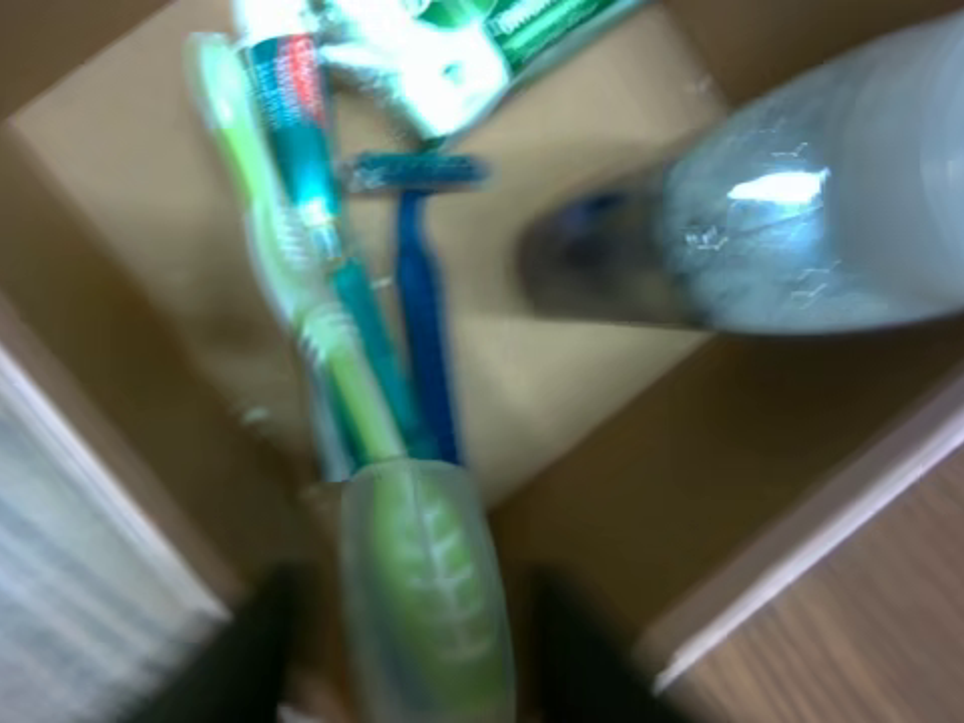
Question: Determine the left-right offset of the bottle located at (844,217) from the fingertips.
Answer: 7.3 cm right, more or less.

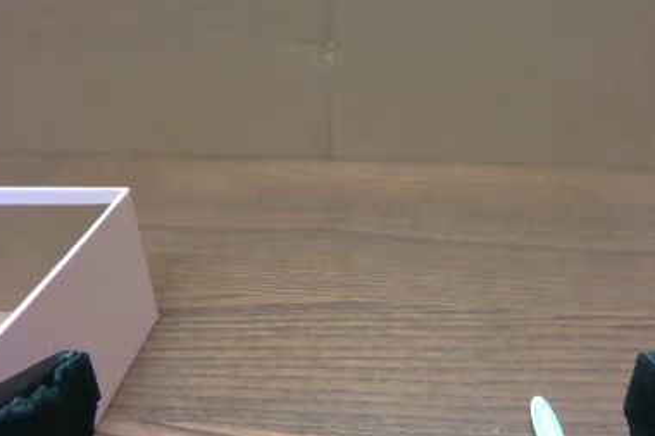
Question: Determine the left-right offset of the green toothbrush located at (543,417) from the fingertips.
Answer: 10.4 cm right, more or less.

